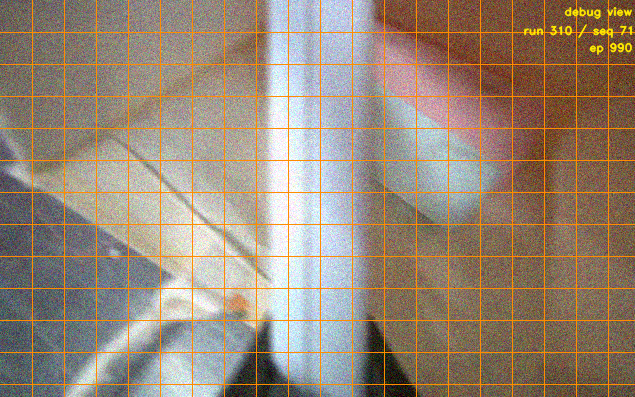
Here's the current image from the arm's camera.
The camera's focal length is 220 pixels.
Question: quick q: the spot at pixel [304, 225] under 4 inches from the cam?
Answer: yes

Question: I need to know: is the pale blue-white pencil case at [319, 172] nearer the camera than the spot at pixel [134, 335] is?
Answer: yes

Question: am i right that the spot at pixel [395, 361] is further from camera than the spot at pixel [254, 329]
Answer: no

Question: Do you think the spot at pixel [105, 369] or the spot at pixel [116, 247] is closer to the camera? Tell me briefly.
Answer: The spot at pixel [105, 369], it seems.

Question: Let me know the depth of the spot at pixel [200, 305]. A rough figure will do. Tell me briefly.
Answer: 6 inches or so.

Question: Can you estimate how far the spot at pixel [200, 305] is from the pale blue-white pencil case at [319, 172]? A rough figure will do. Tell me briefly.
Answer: Close to 5 inches.

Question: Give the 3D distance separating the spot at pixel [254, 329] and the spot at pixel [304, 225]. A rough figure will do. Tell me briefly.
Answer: About 6 inches.

